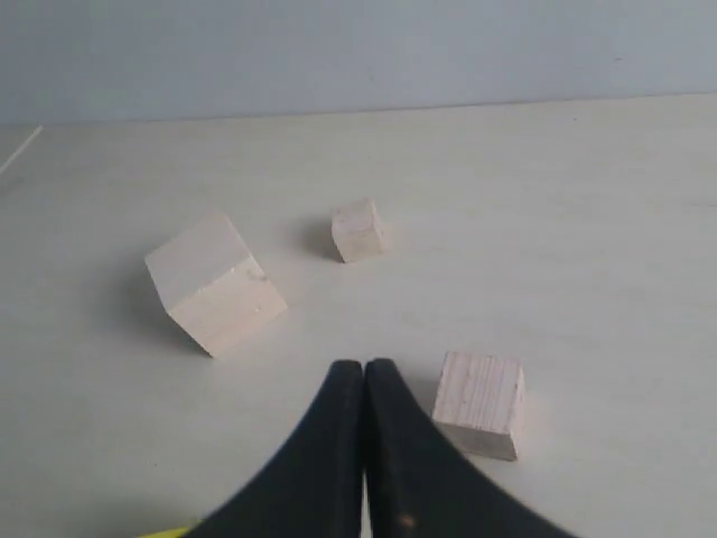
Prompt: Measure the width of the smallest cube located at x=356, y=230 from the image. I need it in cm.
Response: 4.5

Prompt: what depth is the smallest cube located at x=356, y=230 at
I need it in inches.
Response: 19.3

